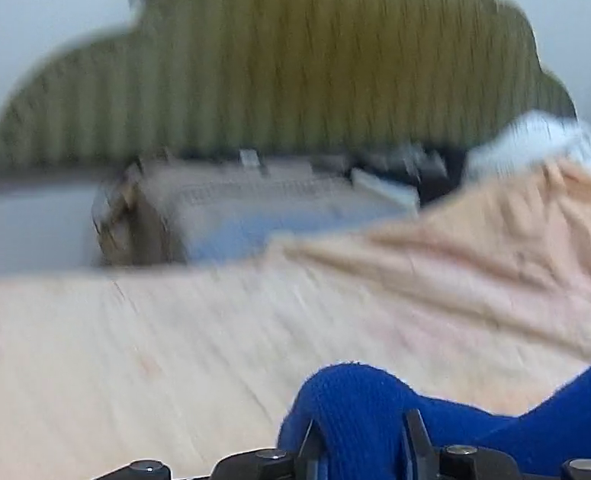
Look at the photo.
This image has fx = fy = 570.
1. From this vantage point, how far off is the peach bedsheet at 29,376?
0.46 m
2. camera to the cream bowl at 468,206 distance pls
I can't see the cream bowl here.
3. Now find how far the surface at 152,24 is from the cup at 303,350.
This photo doesn't show any cup.
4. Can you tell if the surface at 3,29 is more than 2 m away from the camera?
no
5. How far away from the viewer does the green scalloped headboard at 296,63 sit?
1.49 m
